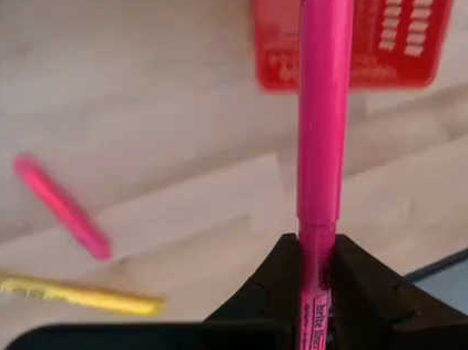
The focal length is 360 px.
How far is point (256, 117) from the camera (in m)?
0.26
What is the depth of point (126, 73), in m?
0.22
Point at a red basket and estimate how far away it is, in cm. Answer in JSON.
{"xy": [400, 16], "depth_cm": 22.9}
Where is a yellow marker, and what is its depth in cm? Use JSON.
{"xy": [130, 305], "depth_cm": 28.7}
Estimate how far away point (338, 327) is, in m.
0.09
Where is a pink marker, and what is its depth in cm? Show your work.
Position in the image: (71, 215)
Endpoints: (17, 156), (110, 258)
Span in the image = √((110 − 17)² + (258 − 156)²) = 138 px
Real span ≈ 9.2 cm
Depth = focal length × real span / span in the image = 360 × 9.2 / 138 = 24.0 cm
